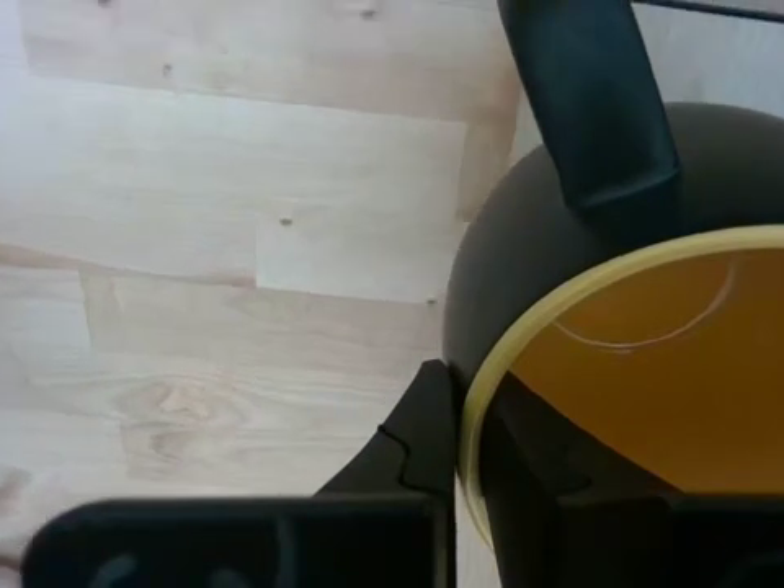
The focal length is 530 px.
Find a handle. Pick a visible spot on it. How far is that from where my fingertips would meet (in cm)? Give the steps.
Where the fingertips would meet: pixel (464, 391), depth ≈ 11.0 cm
Handle: pixel (577, 43), depth ≈ 7.8 cm
Forward = object depth − fingertip depth = 7.8 − 11.0 = -3.2 cm
Right of the fingertips ≈ 1.4 cm
Down from the fingertips ≈ -5.7 cm
Total distance = √(forward² + right² + down²) = √((-3.2)² + 1.4² + (-5.7)²) = 6.7 cm
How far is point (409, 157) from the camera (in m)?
0.247
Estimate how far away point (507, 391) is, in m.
0.089
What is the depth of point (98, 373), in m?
0.297
